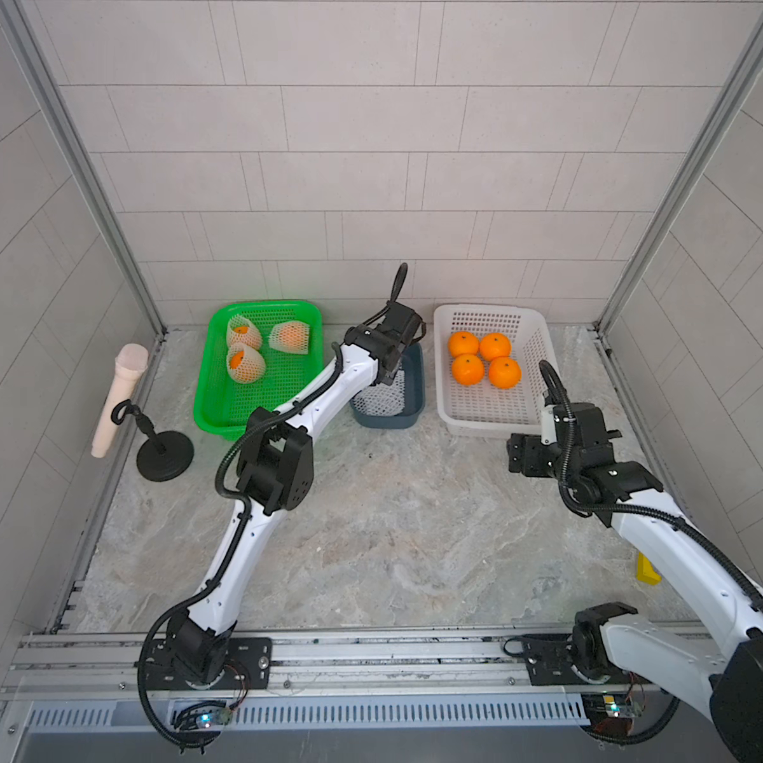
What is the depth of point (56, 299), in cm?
86.4
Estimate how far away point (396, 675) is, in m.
0.730
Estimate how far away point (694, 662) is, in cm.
50.4
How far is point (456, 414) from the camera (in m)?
1.053
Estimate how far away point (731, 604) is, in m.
0.435
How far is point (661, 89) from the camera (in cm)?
83.6
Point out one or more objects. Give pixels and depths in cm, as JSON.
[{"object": "netted orange middle left", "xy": [245, 364], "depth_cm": 104.5}, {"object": "orange front right", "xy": [458, 343], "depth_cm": 113.2}, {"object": "netted orange front left", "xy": [467, 369], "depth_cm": 107.8}, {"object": "white plastic basket", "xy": [484, 411], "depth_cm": 105.7}, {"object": "beige microphone", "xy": [130, 360], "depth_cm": 76.3}, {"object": "green plastic basket", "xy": [224, 404], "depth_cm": 105.7}]
